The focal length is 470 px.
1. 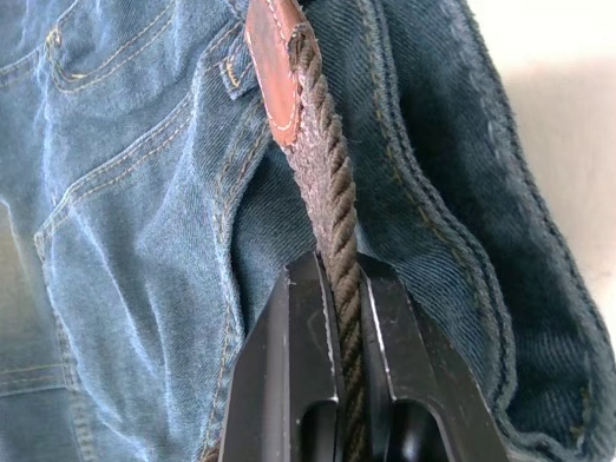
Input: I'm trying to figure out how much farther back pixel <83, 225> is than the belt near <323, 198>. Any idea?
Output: Pixel <83, 225> is farther by 134 millimeters.
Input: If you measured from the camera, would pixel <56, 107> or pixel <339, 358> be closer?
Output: The nearer one is pixel <339, 358>.
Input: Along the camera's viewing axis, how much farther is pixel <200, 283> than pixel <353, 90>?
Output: 55 millimeters more distance.
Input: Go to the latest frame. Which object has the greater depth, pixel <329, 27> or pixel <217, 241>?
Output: Pixel <217, 241> is the farther one.
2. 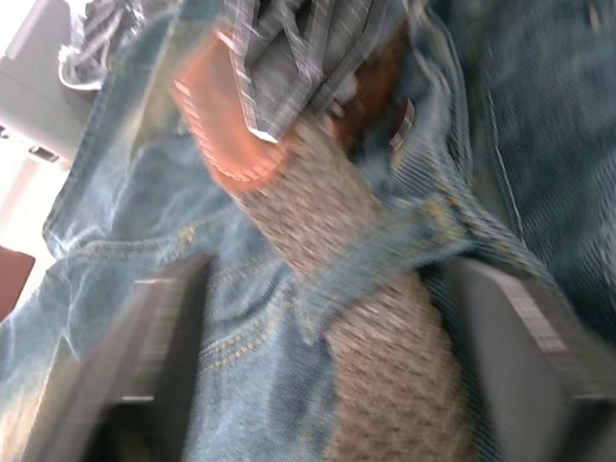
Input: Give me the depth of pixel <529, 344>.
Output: Somewhere near 76 millimeters.
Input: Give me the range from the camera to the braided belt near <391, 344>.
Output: 98 millimeters, roughly.
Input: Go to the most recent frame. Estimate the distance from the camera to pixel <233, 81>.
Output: It's 120 millimeters away.
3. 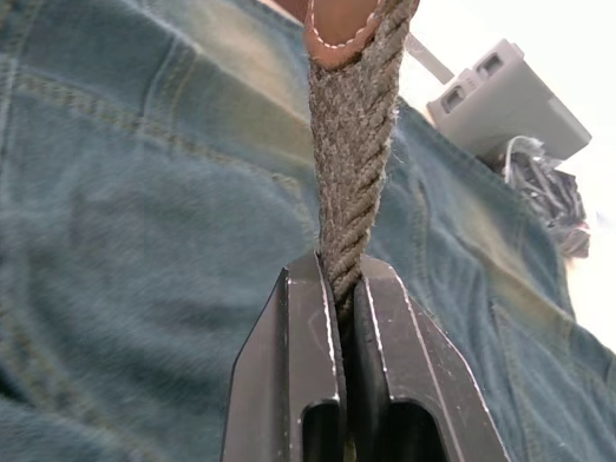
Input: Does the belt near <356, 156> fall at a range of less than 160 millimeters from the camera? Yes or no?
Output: Yes
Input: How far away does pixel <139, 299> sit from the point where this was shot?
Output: About 142 millimeters from the camera.
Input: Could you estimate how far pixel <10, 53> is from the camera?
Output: I'd say 161 millimeters.
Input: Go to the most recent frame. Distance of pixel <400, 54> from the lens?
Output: Maybe 70 millimeters.
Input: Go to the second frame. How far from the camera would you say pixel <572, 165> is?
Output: Close to 108 millimeters.
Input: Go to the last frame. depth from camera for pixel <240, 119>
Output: Somewhere near 237 millimeters.
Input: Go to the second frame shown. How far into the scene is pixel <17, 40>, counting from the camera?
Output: 457 millimeters from the camera.
